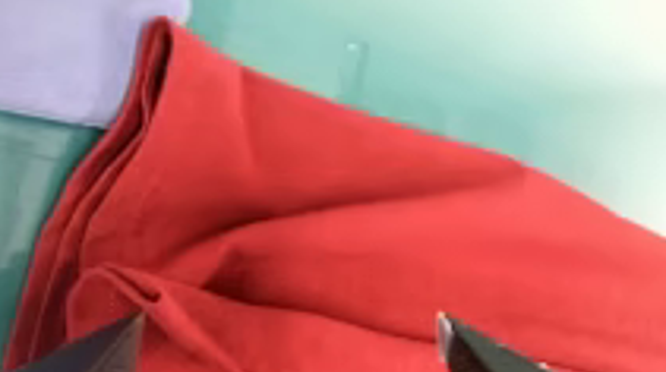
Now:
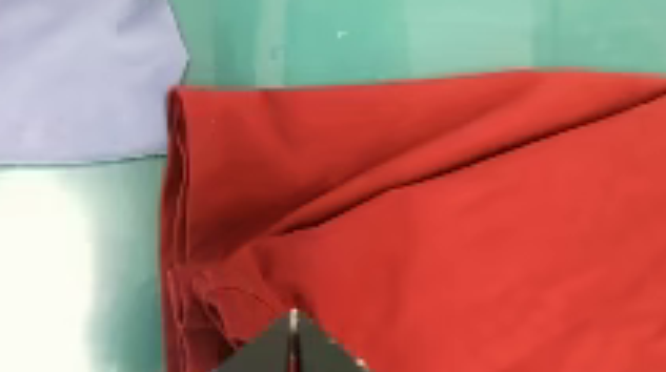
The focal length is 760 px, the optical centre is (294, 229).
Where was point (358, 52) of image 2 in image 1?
[366, 73]
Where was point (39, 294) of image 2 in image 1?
out of view
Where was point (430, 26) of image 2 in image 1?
[438, 73]
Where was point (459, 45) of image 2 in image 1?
[459, 103]
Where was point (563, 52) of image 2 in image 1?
[544, 144]
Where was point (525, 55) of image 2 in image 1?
[513, 135]
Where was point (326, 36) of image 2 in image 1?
[338, 43]
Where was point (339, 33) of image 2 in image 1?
[352, 45]
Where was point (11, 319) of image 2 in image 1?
out of view
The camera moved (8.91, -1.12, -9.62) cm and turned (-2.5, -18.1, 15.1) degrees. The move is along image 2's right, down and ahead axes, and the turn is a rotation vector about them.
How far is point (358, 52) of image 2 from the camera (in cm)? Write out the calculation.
In image 1: (366, 73)
Lens distortion: small
Corrected for the turn = (366, 73) rotated by (2.5, 18.1, -15.1) degrees = (570, -23)
Parallax in x = 570 - 358 = 212 px
Pixels from centre = 570 - 294 = 276 px
Depth = (focal length * move right - pixels from centre * move ahead) / parallax = (760 * 8.91 - 276 * (-9.62)) / 212 = (6771.6 - (-2655.12)) / 212 = 9426.72 / 212 = 44.5 cm
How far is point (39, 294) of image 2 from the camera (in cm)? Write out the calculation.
In image 1: out of view, so can't triangulate
Depth ≈ 38.5 cm
